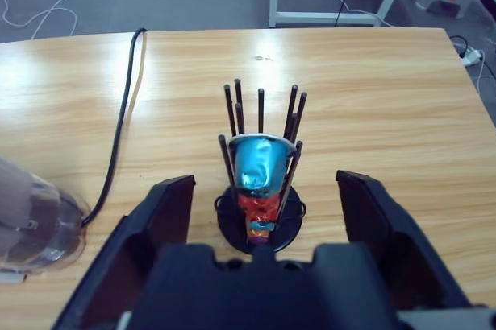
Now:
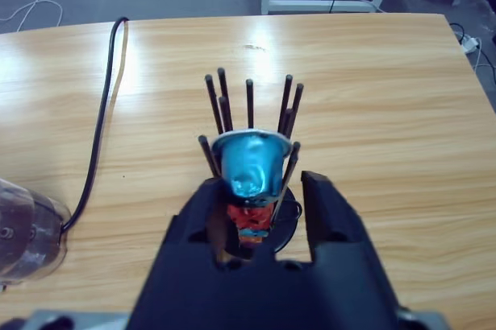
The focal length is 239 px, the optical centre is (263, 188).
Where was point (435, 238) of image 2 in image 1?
[434, 240]
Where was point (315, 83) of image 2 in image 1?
[320, 92]
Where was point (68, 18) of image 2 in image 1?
[82, 25]
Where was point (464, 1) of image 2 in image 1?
[468, 14]
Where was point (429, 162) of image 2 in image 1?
[428, 168]
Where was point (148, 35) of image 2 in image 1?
[165, 46]
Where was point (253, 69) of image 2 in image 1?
[262, 78]
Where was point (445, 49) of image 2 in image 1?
[446, 62]
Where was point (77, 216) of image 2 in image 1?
[96, 211]
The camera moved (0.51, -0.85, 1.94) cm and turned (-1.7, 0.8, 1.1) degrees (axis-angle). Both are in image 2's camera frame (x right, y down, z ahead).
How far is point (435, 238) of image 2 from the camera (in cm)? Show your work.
Same point in image 1: (434, 240)
Lens distortion: small
With the camera's turn undone = (434, 240) rotated by (1.7, -0.8, -1.1) degrees = (429, 229)
Parallax in y = 229 - 238 = -9 px, too small to triangulate
Estimated depth ≈ 29.9 cm
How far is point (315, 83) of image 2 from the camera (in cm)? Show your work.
Same point in image 1: (320, 92)
Lens distortion: small
With the camera's turn undone = (320, 92) rotated by (1.7, -0.8, -1.1) degrees = (315, 83)
Parallax in x = 315 - 315 = 0 px, too small to triangulate
Estimated depth ≈ 37.4 cm
